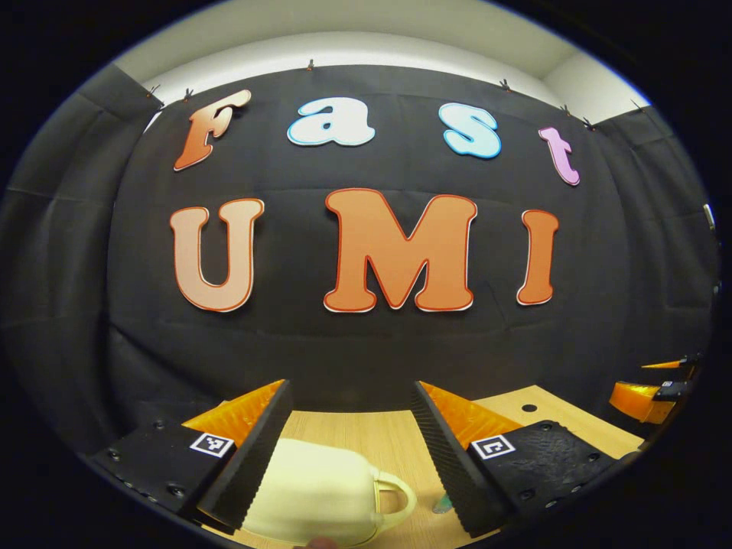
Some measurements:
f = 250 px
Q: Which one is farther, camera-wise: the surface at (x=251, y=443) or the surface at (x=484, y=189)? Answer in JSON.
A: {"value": "surface at (x=484, y=189)"}
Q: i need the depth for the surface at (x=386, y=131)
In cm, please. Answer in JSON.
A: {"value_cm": 53.0}
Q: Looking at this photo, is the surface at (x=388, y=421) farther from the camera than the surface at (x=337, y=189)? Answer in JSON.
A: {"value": true}
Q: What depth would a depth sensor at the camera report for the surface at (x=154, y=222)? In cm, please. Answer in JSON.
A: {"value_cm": 51.8}
